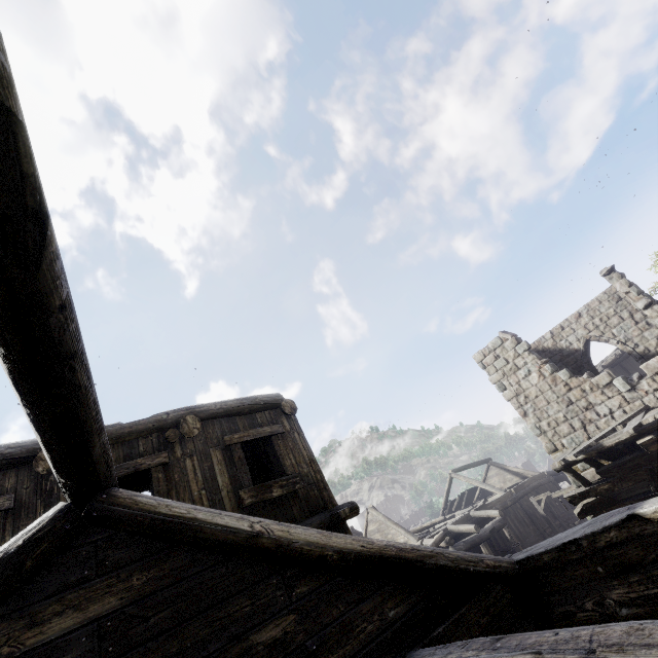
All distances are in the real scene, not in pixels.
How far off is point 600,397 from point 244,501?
503 inches

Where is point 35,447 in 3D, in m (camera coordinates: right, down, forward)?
(-4.76, 1.93, 5.34)

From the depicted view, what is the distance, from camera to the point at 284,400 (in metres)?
7.98

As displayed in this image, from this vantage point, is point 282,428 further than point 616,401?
No

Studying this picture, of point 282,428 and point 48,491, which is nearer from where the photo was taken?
point 48,491

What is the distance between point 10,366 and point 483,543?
943 inches

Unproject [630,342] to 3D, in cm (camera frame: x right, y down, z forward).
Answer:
(1415, 65, 1543)

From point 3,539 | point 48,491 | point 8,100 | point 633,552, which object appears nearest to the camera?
point 8,100

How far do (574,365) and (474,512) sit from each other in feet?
39.9

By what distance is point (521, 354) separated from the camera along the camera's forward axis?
13.9m

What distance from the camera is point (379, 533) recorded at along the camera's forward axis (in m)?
24.3

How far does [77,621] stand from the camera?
102 inches

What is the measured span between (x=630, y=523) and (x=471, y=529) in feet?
67.2

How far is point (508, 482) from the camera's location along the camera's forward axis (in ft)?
98.9

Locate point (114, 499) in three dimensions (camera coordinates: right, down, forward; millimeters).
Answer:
(-2081, 1652, 3193)

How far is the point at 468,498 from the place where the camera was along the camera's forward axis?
3269 cm

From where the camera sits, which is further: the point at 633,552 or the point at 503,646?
the point at 633,552

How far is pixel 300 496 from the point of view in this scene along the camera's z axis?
22.0 ft

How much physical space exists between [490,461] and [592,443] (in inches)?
963

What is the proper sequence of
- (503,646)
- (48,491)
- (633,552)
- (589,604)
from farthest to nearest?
(48,491), (589,604), (633,552), (503,646)

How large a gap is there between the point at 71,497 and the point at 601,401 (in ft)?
49.5

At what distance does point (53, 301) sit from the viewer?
1.85 meters

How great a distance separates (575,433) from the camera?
40.8 ft
